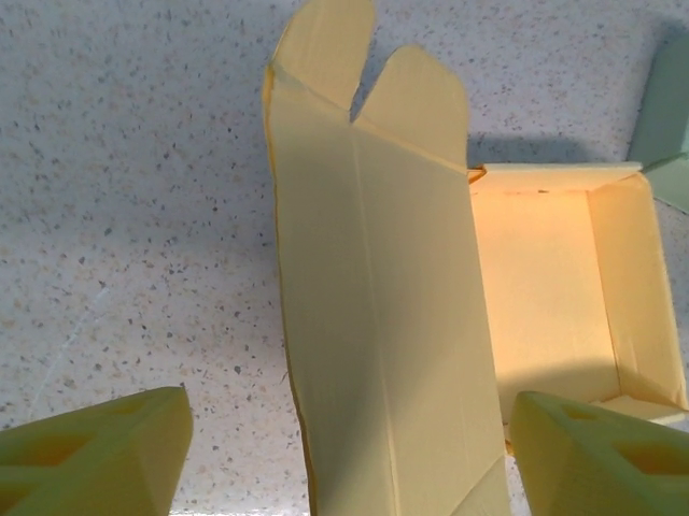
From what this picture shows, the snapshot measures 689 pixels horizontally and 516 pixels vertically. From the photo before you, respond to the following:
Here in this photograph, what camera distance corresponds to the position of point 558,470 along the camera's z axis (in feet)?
0.235

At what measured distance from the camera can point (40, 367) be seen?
19.9 centimetres

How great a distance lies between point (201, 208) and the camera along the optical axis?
0.736 feet

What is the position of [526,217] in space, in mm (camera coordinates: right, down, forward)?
(116, -25, 266)

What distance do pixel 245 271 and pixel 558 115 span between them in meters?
0.229

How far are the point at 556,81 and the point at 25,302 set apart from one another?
1.121ft

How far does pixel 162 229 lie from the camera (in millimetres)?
219

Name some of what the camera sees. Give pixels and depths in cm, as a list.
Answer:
- open tray [544,290]: 26.2 cm

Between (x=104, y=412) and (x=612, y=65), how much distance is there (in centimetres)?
36.1

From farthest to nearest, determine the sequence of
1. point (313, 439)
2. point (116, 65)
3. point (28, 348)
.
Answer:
point (116, 65)
point (28, 348)
point (313, 439)

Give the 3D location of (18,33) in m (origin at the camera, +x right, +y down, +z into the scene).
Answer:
(-0.168, -0.116, 0.215)

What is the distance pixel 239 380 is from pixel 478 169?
16.8 cm

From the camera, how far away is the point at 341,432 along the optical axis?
4.45 inches

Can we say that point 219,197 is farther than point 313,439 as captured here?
Yes

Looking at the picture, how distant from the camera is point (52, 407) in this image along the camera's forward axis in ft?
0.651

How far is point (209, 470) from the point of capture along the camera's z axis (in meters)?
0.210

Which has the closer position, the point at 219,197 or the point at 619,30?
the point at 219,197

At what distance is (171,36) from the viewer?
232 mm
